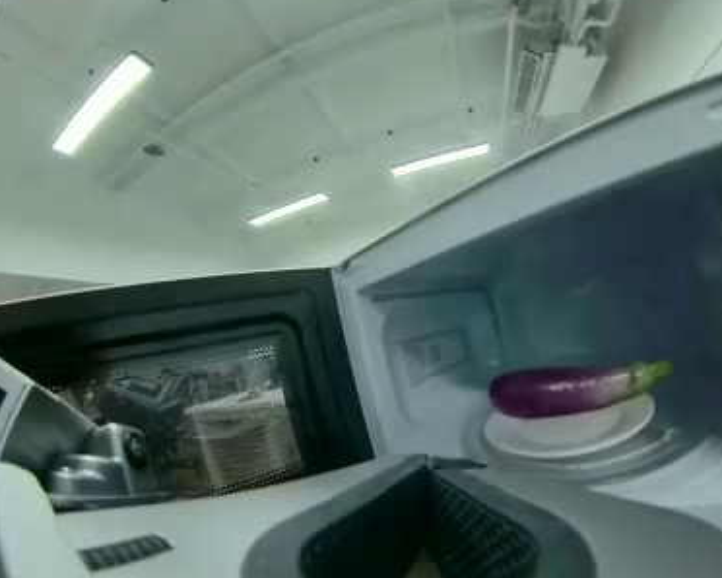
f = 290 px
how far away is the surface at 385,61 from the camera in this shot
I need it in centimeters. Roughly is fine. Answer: 241 centimeters
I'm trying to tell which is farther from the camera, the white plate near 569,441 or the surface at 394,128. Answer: the surface at 394,128
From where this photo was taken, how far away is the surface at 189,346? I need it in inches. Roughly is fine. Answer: 8 inches
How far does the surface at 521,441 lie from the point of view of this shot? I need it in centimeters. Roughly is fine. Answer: 19 centimeters
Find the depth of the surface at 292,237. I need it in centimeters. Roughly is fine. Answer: 525 centimeters
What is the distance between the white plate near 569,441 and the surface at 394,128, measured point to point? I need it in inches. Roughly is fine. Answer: 152 inches
